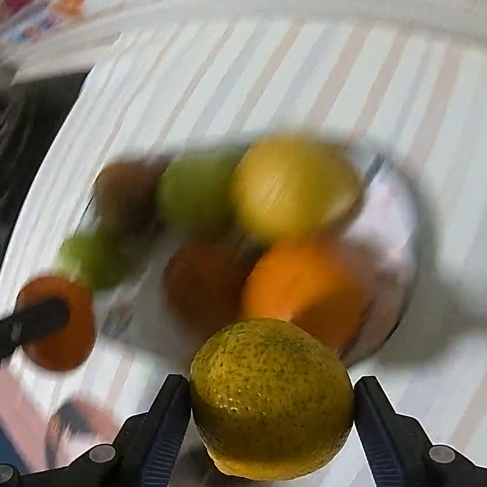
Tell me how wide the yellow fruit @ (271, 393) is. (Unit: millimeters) 47 millimetres.
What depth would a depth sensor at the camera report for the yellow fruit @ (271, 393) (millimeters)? 93 millimetres.
